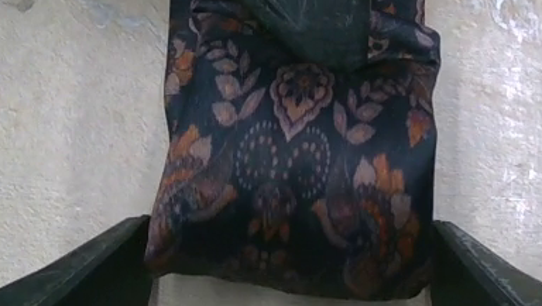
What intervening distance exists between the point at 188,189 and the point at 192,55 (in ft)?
0.10

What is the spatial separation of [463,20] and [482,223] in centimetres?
5.4

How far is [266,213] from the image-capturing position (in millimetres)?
120

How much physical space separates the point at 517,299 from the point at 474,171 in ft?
0.22

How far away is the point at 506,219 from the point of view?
0.15 m

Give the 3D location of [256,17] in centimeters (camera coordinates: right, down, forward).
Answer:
(-0.3, -2.7, 12.1)

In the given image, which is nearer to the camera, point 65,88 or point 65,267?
point 65,267

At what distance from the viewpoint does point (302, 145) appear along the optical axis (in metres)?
0.12

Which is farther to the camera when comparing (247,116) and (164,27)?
(164,27)

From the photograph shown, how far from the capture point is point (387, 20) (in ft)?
0.42

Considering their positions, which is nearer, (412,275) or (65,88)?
(412,275)

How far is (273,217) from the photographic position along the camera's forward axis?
120mm

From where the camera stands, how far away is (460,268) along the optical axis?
11.5 centimetres

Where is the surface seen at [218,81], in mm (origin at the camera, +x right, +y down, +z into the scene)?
(-11, -15, 126)

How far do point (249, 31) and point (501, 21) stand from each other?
0.240 feet

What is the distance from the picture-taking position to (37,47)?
0.537 feet

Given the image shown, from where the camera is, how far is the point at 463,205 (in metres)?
0.15

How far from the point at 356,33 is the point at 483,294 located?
0.05m

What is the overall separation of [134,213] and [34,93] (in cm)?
4.1

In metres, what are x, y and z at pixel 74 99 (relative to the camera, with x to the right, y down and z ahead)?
(-0.051, -0.014, 0.162)

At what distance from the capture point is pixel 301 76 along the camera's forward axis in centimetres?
12.4
